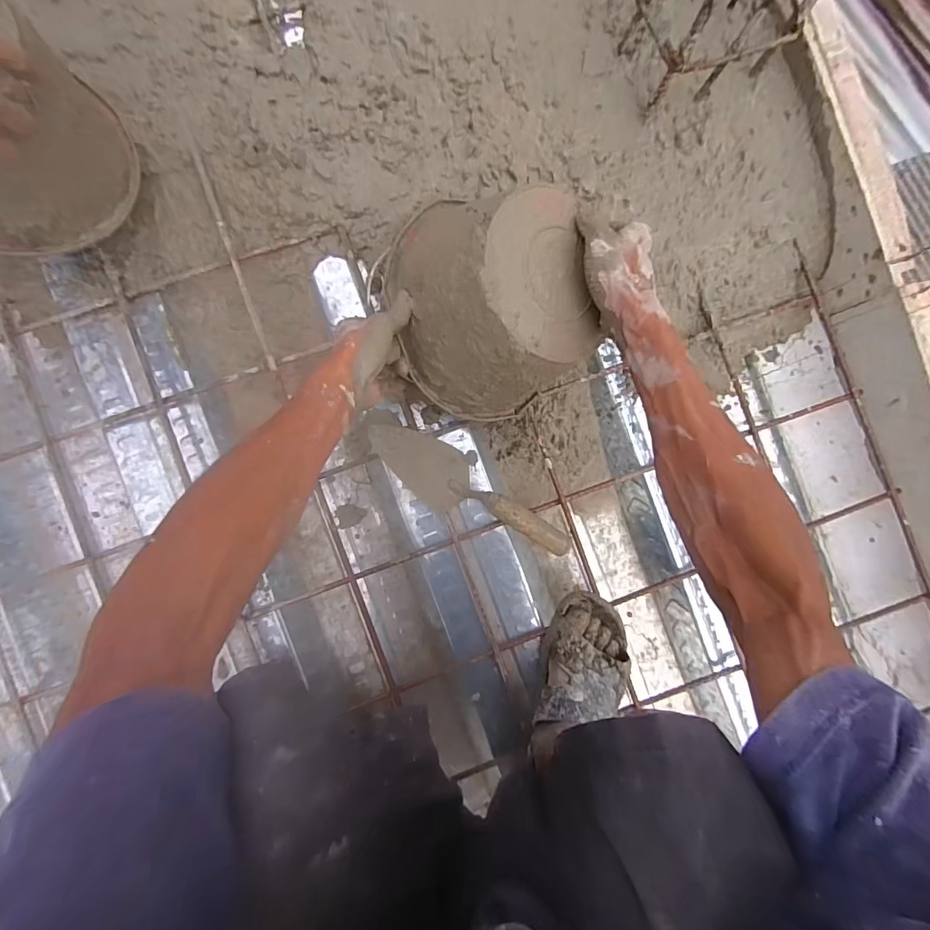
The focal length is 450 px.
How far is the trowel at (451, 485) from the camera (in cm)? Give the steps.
Edges: (372, 451), (569, 539)
Actual size ≈ 28.1 cm
Size in pixels = √((569 - 372)² + (539 - 451)²) = 216 px
Depth = focal length × actual size / size in pixels = 450 × 28.1 / 216 = 58.5 cm
